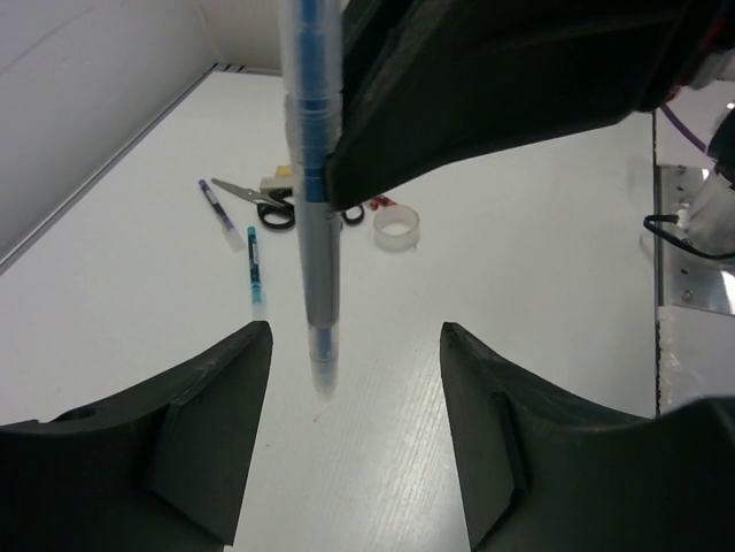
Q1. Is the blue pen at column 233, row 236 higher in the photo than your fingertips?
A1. yep

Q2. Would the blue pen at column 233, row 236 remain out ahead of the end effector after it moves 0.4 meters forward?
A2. nope

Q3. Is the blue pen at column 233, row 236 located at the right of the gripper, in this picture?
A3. nope

